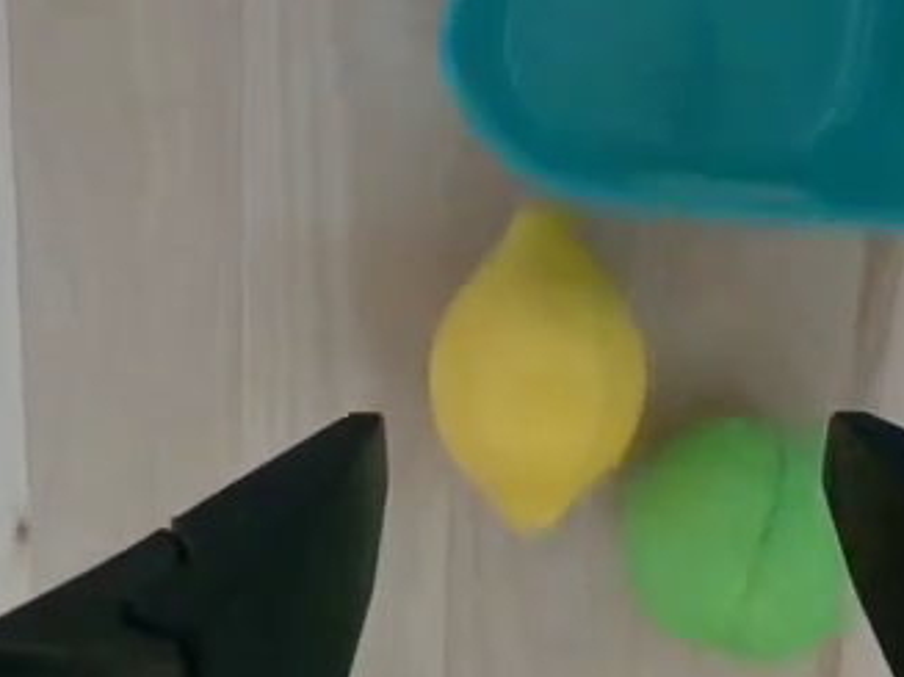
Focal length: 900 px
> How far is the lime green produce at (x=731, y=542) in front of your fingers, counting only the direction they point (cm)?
5.3cm
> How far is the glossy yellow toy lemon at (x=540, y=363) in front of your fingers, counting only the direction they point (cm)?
5.7cm
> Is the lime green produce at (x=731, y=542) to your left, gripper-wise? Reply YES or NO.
NO
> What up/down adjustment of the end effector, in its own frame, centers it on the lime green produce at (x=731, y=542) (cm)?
4.9cm down
